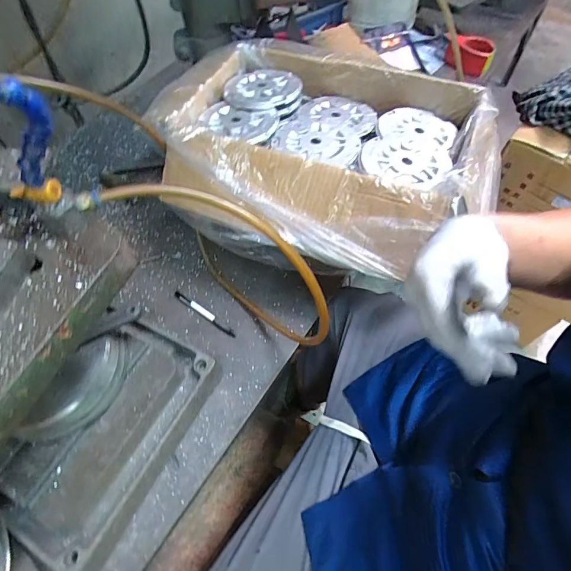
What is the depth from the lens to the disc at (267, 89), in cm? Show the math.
Edge pixels: (223, 89), (302, 89)
Physical size across the line of sight ≈ 14.2 cm
Size in pixels = 302 − 223 = 79 px
Focal length ≈ 370 px
Depth = focal length × physical size ÷ size in pixels = 370 × 14.2 ÷ 79 = 66.5 cm
